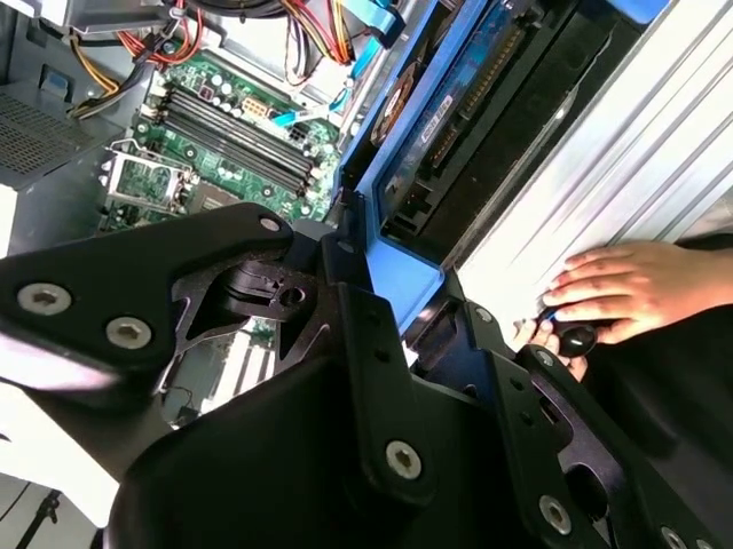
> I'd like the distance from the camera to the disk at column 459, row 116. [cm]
12.4 centimetres or so.
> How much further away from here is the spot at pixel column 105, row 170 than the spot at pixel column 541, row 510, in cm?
The gap is 31.7 centimetres.
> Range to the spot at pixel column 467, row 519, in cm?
6.7 centimetres, roughly.
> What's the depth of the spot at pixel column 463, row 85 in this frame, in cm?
Roughly 12.3 centimetres.
